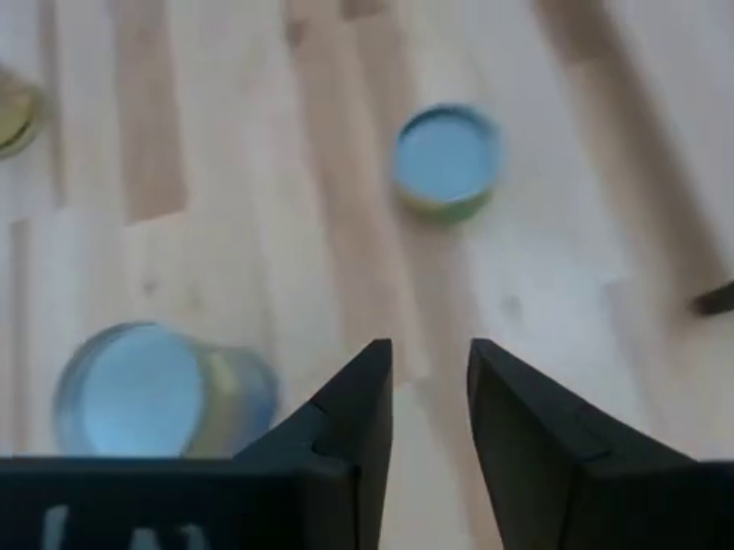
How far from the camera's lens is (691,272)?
10.97 inches

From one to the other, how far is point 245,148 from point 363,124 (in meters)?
0.085

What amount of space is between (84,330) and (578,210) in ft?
1.086

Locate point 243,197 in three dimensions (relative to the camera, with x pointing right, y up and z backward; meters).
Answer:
(-0.084, 0.053, -0.342)

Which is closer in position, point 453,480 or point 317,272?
point 453,480

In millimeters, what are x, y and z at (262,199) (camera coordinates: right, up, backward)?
(-71, 51, -339)

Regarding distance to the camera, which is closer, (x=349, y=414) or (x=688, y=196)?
(x=349, y=414)

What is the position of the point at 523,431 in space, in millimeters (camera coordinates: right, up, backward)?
(23, -23, -72)

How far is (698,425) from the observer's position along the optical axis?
0.846 feet

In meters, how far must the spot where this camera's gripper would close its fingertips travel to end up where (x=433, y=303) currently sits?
0.194

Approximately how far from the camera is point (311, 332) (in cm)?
30.9

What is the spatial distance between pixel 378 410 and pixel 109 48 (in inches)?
17.06

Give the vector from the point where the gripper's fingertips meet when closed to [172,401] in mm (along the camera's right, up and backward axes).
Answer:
(-95, -32, -96)

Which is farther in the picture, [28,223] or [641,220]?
[28,223]

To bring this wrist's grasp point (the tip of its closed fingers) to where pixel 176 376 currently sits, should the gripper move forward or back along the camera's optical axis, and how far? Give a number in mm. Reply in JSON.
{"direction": "forward", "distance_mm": 100}

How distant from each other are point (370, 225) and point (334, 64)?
0.128 meters

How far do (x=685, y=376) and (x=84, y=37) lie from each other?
0.495 meters

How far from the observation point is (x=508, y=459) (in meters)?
0.079

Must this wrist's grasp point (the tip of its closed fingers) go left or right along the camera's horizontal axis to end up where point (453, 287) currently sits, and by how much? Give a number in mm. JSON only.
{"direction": "right", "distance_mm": 38}

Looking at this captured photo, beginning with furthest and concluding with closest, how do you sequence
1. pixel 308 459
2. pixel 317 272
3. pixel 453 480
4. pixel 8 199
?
pixel 8 199, pixel 317 272, pixel 453 480, pixel 308 459

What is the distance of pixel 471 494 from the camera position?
269 millimetres

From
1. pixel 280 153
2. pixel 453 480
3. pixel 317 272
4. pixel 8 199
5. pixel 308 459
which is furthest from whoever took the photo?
pixel 8 199

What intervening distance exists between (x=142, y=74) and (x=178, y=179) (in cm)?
10.0

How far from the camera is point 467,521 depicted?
10.45 inches

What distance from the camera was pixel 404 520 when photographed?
0.889 feet

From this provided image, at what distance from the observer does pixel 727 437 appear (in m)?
0.254

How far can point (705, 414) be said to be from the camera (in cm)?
25.8
